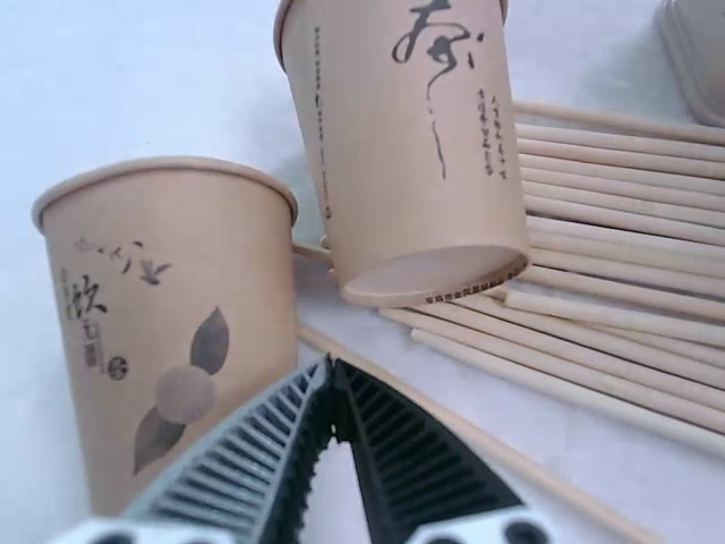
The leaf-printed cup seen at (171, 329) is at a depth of 12.4 cm.
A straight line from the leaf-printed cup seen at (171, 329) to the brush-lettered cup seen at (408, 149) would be 7.0 cm long.
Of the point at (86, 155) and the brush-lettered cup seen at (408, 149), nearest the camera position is the brush-lettered cup seen at (408, 149).
